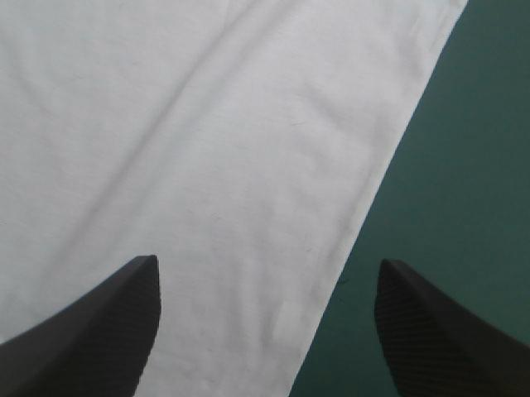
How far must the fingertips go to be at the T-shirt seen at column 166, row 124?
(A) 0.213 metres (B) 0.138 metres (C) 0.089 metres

(B) 0.138 metres

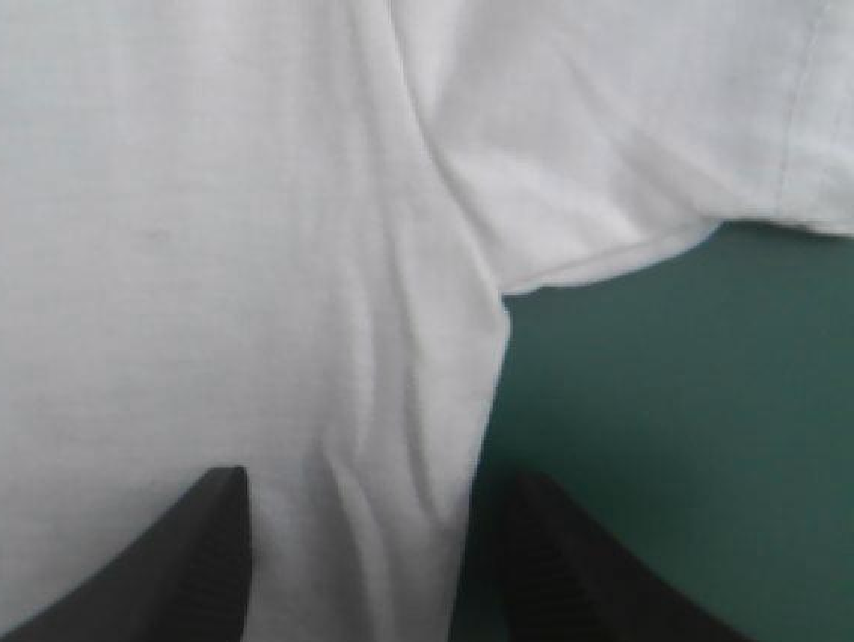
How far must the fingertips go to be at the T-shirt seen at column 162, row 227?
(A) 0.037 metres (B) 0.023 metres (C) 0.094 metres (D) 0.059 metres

(D) 0.059 metres

